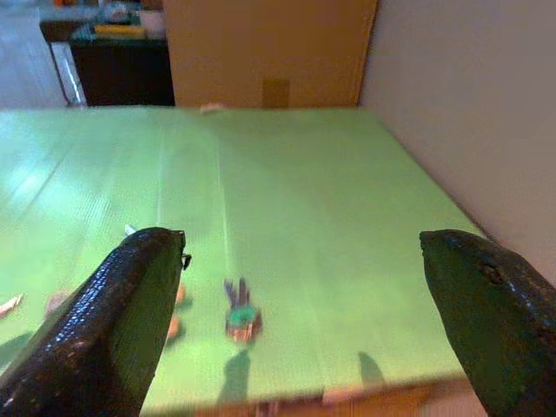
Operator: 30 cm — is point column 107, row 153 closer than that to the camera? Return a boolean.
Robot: False
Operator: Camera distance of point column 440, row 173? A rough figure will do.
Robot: I'd say 44 cm.
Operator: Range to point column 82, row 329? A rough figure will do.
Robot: Maybe 6 cm.
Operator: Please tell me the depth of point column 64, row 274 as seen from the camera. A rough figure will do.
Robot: Around 28 cm.
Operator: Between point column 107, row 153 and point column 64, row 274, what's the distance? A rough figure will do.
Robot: approx 21 cm
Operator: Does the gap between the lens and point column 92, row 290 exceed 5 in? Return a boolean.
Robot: False
